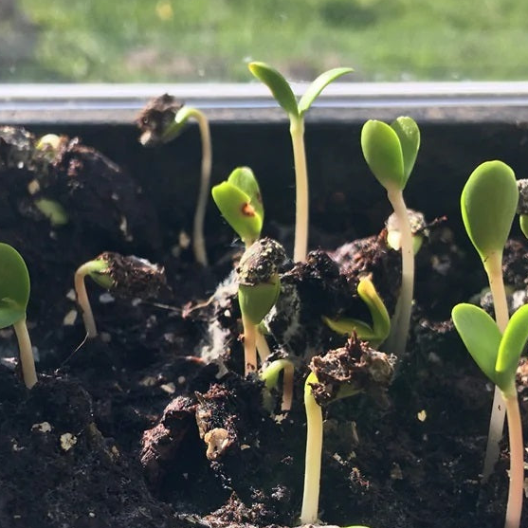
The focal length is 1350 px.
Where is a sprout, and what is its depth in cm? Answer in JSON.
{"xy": [489, 244], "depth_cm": 22.5}
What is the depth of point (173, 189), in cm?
31.1
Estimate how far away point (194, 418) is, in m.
0.244
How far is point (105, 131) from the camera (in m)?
0.306
